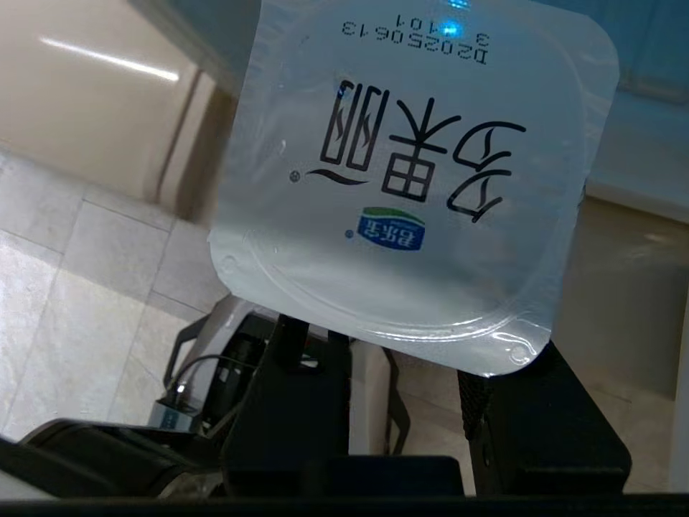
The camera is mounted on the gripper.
1. Say whether the spot at pixel (139, 119) is located less than 100 centimetres from the camera that shot this. Reply YES or NO.
YES.
2. What's the distance from my viewpoint to the spot at pixel (34, 35)? Use a full sentence.
From the viewpoint of this photo, the spot at pixel (34, 35) is 46 centimetres away.
3. Does the gap between the lens and the spot at pixel (191, 174) exceed 20 centimetres? Reply YES or NO.
YES.
4. What distance is the spot at pixel (113, 89) from the camera at? Use a full sentence.
The distance between the lens and the spot at pixel (113, 89) is 43 centimetres.
5. Find the depth of the spot at pixel (104, 114). Use a full sentence.
The spot at pixel (104, 114) sits 43 centimetres from the camera.
6. in the picture how much farther away the spot at pixel (143, 137) is than the spot at pixel (601, 273)
Use a full sentence.
From the viewpoint, the spot at pixel (143, 137) is farther than the spot at pixel (601, 273) by approximately 10 centimetres.
7. Measure how far the spot at pixel (139, 119) and the spot at pixel (104, 114) are from each other. Use a full sentence.
The Euclidean distance from the spot at pixel (139, 119) to the spot at pixel (104, 114) measures 4 centimetres.
